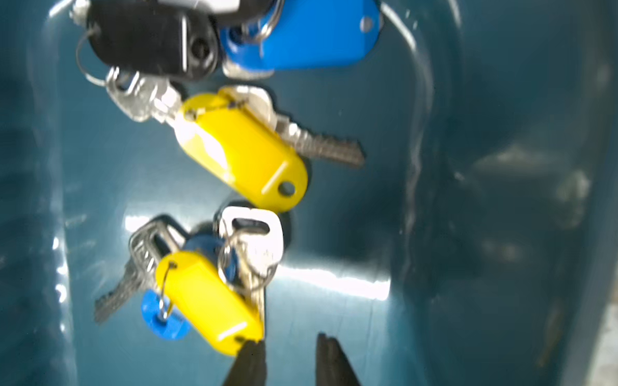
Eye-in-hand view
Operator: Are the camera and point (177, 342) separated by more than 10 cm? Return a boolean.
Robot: true
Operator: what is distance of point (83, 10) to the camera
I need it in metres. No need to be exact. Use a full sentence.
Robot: The camera sees point (83, 10) at a depth of 0.11 m.
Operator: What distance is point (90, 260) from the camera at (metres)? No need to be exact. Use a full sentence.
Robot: From the lens, point (90, 260) is about 0.14 m away.
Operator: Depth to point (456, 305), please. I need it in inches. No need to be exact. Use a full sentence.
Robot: From the viewpoint of this photo, point (456, 305) is 4 in away.
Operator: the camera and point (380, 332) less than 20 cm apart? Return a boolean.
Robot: true
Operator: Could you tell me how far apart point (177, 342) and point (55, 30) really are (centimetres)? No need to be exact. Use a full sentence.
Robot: The 3D distance between point (177, 342) and point (55, 30) comes to 12 cm.
